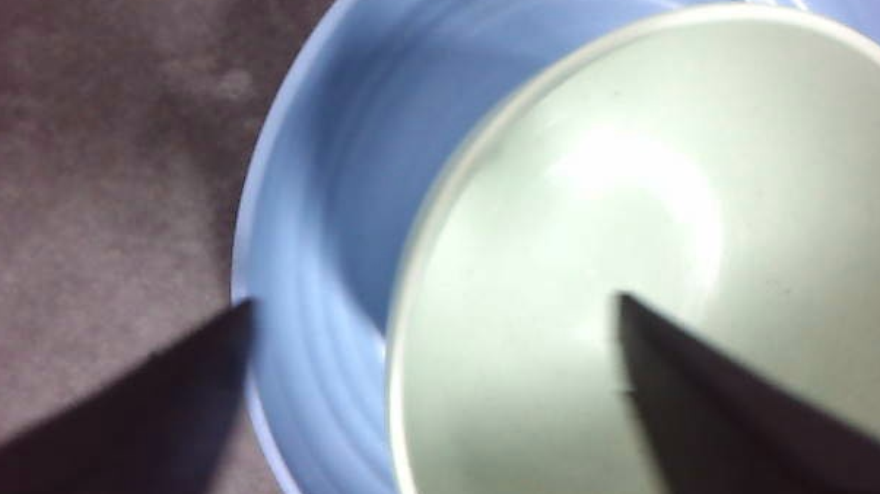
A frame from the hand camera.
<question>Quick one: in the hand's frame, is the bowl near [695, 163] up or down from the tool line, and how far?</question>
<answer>up by 0.3 inches</answer>
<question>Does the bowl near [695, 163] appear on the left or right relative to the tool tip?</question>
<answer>right</answer>
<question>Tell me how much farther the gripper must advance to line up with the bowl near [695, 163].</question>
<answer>approx. 2.3 inches</answer>
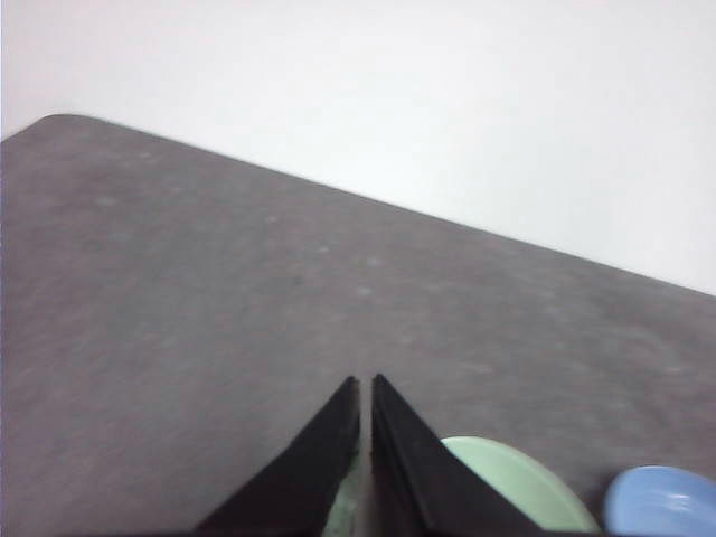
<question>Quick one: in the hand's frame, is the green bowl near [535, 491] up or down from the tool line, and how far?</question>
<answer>down by 7.4 inches</answer>
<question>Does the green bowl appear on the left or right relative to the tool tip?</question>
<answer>right</answer>
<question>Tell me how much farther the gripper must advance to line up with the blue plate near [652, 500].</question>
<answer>approx. 8.9 inches</answer>
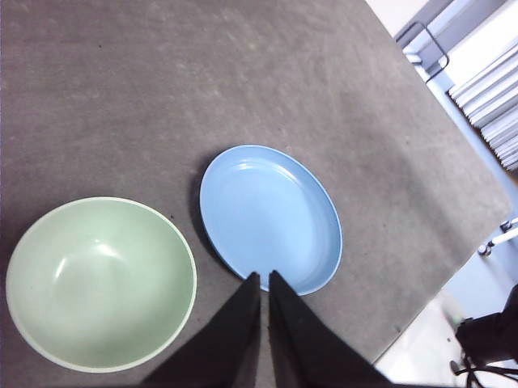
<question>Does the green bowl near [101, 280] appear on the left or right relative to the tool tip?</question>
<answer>left</answer>
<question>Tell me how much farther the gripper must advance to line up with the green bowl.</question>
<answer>approx. 6.7 inches</answer>
